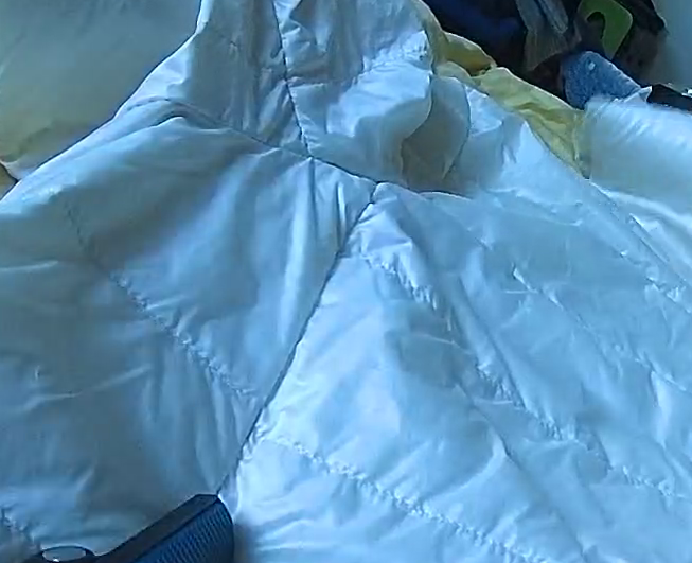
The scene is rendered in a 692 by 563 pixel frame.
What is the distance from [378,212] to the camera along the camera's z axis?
21.9 centimetres

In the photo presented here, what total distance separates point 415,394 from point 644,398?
10.5cm

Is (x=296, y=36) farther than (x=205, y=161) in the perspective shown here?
Yes

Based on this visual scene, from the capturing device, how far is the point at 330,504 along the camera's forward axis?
14.6cm

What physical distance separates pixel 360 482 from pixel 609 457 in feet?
0.301

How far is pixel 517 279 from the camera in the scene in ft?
0.841

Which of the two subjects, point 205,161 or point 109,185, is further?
point 205,161

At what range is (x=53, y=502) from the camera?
0.114m

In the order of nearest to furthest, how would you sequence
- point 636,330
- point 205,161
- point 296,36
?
point 205,161 < point 296,36 < point 636,330

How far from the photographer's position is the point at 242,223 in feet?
0.605

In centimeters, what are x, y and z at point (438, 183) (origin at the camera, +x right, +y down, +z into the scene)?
(3.2, -3.4, 27.7)

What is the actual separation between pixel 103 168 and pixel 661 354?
0.668ft

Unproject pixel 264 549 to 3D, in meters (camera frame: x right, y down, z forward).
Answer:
(-0.015, 0.046, 0.132)

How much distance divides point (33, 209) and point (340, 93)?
0.388 feet

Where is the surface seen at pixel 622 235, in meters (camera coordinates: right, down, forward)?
(0.109, -0.019, 0.302)

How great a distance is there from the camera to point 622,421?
0.754 ft

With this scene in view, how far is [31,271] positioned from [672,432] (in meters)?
0.197

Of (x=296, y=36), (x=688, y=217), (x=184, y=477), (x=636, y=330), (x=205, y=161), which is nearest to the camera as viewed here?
(x=184, y=477)

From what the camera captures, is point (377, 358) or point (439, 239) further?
point (439, 239)

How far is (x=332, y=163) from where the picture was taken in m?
0.220

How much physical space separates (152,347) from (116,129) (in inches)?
2.10

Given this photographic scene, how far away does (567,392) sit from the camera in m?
0.226

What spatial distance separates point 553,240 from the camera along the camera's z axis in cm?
28.0
